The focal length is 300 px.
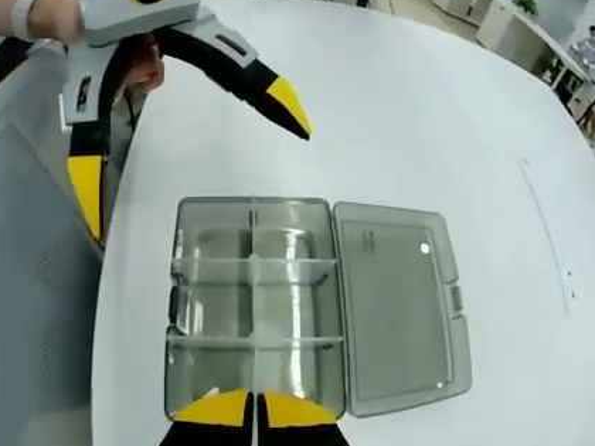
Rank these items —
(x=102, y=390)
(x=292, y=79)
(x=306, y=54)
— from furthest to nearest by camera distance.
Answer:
1. (x=306, y=54)
2. (x=292, y=79)
3. (x=102, y=390)

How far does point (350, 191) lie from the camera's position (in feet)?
0.981

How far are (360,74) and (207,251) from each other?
354mm

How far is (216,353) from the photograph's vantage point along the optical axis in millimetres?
206

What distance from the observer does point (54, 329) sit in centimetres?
20.2

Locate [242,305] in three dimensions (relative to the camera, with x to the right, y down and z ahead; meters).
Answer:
(-0.043, 0.065, 0.228)

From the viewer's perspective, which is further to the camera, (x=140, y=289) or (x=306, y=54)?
(x=306, y=54)

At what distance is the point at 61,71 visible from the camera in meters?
0.199

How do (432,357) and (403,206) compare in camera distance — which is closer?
(432,357)

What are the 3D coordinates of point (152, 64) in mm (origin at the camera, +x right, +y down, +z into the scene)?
(-105, -126, 188)

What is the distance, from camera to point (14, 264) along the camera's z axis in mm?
173

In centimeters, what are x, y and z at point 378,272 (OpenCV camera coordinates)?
(6.6, 3.8, 23.2)

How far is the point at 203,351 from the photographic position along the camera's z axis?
0.205 meters

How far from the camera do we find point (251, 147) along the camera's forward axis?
12.17 inches

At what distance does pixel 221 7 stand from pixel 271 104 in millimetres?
511

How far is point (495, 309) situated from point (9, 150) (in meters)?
0.502

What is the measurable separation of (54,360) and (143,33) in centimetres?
29.6

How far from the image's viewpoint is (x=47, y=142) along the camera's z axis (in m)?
0.210

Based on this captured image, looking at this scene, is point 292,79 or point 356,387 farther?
point 292,79

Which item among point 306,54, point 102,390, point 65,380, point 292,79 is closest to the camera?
point 102,390

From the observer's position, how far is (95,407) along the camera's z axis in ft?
0.545

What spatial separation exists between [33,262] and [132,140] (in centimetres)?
17.4

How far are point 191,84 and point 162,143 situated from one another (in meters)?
0.116
